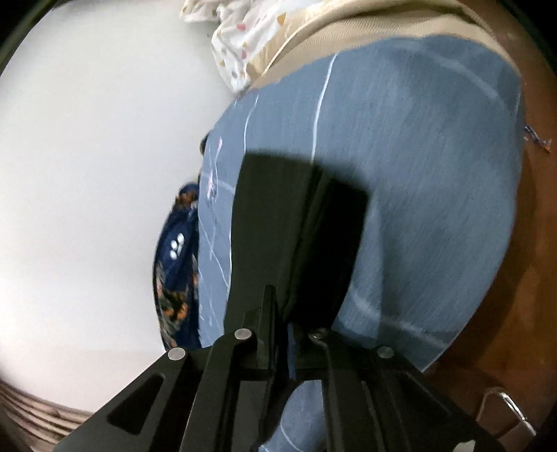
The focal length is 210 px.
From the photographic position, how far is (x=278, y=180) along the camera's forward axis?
5.16 inches

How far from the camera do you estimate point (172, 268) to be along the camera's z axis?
0.560 metres

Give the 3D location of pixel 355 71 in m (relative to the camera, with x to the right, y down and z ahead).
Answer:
(0.038, -0.081, 0.076)

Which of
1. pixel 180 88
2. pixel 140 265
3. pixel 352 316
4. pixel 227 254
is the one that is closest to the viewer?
pixel 352 316

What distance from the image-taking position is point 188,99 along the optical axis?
54.6 centimetres

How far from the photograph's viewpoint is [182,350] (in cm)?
6.7

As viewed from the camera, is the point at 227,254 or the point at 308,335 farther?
the point at 227,254

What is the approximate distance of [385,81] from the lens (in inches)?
2.53

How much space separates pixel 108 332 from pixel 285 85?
1.048 metres

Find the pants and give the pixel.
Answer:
[296, 226]

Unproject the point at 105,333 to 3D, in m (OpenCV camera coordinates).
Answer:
(-0.756, 0.429, 0.637)

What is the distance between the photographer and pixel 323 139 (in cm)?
9.9

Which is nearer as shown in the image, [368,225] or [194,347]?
[368,225]

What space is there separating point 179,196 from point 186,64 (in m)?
0.465

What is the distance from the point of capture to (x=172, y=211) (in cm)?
62.6

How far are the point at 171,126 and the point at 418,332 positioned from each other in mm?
738

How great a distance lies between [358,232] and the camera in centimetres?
8.4

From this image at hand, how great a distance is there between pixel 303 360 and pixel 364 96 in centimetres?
11.0
